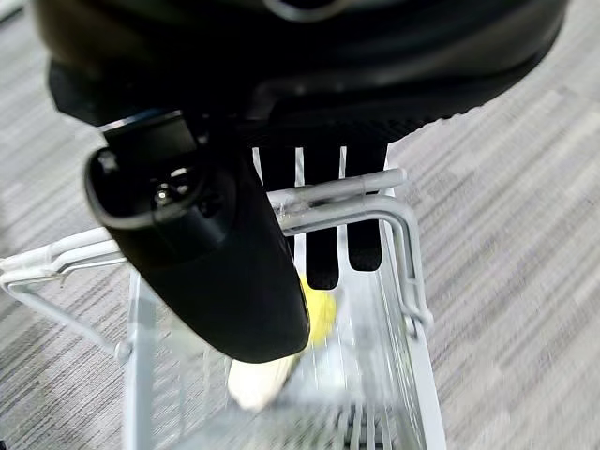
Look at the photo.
**Question:** I'd like the distance from the camera to point (459, 227). Use metres. Leave out the unit.
**Answer:** 0.639

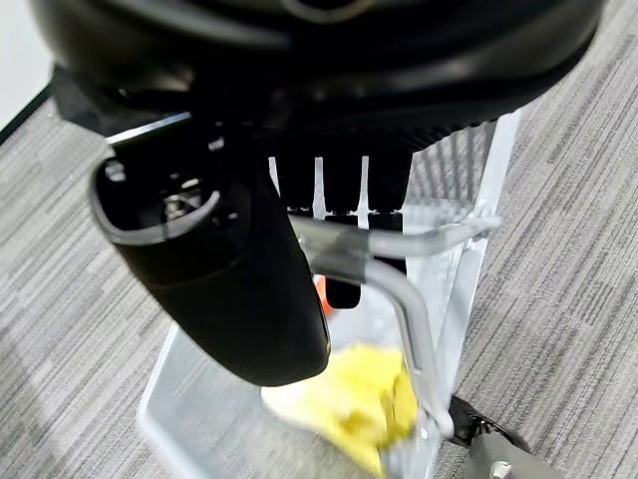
**Question:** I'd like the distance from the camera to point (590, 423). Use metres. Leave out the unit.
**Answer:** 0.461

